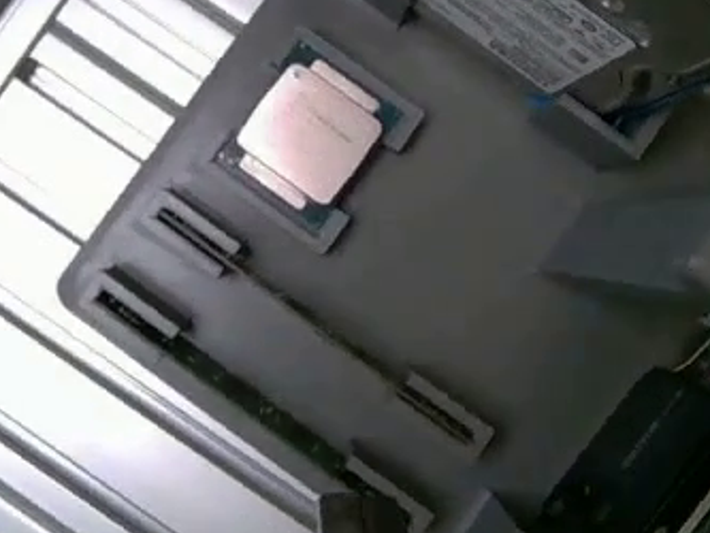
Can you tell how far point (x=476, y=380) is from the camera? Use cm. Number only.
32.2
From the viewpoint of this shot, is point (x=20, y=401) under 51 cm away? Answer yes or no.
yes
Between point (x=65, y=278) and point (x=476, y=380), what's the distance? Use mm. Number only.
160
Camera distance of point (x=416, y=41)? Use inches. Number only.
12.5
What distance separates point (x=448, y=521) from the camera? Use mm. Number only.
322
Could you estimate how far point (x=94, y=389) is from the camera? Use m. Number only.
0.320
